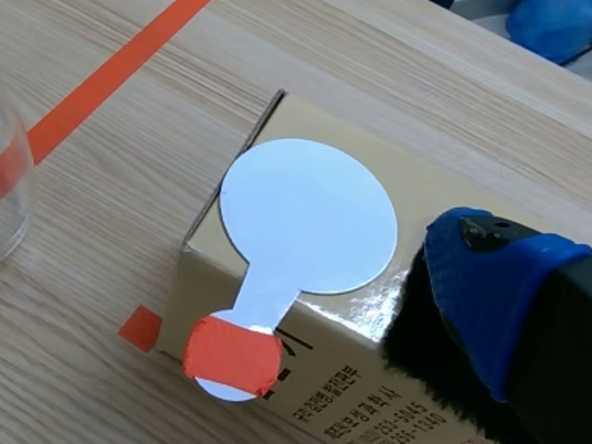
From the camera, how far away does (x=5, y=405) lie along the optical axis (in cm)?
26.1

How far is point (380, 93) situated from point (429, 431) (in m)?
0.268

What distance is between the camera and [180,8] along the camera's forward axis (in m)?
0.437

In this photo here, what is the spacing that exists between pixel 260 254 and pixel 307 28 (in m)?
0.289

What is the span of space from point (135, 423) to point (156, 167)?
0.151 meters

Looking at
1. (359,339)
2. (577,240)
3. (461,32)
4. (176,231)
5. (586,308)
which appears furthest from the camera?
(461,32)

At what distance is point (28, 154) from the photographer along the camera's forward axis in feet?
0.895

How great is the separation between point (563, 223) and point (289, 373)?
25.4 centimetres

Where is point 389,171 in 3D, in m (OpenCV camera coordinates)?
(0.039, -0.021, 0.256)

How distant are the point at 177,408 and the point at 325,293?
0.112m

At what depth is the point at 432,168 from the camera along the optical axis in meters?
0.262

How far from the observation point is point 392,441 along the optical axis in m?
0.255

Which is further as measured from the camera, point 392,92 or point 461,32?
point 461,32

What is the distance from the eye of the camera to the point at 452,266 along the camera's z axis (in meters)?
0.108

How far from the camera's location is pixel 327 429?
0.902ft

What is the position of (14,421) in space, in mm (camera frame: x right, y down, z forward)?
(-127, 90, 258)

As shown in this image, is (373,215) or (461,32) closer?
(373,215)

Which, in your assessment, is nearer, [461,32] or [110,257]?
[110,257]

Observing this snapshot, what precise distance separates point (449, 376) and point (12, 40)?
0.342 m

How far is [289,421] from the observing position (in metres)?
0.292

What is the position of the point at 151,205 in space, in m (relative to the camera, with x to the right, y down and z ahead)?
(-0.083, -0.010, 0.339)

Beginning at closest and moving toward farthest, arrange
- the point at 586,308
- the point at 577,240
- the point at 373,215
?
1. the point at 586,308
2. the point at 373,215
3. the point at 577,240

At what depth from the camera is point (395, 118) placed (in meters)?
0.428
